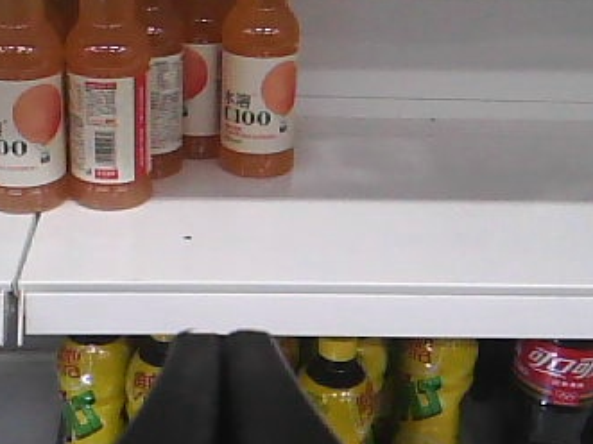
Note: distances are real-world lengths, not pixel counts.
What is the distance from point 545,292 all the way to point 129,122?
31.3 centimetres

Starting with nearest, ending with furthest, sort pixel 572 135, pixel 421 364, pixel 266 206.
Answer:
1. pixel 266 206
2. pixel 421 364
3. pixel 572 135

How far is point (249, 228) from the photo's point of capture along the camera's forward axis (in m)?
0.660

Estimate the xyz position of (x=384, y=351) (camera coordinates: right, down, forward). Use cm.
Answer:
(7.4, 11.0, 77.2)

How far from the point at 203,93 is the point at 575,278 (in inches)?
12.93

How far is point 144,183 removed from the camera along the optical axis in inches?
26.75

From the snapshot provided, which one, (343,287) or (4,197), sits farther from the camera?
(4,197)

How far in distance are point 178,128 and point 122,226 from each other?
0.118m

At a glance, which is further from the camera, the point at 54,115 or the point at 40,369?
the point at 40,369

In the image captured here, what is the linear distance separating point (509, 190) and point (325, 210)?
16.6 centimetres

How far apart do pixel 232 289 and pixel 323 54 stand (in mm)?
374

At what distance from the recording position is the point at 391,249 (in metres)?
0.648

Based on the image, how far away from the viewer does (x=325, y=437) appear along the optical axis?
0.298 feet

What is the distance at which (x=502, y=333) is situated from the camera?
2.007ft

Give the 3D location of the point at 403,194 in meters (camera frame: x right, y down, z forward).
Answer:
(0.087, -0.023, 0.737)

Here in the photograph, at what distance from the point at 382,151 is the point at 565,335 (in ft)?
0.866

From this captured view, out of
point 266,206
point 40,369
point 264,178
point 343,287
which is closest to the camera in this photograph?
point 343,287

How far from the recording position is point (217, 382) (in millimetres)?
100

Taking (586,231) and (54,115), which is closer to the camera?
(54,115)

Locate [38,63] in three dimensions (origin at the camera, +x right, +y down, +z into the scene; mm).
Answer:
(-182, -112, 611)

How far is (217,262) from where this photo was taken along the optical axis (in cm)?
61.0

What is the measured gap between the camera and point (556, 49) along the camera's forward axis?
909 mm

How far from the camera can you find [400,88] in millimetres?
906
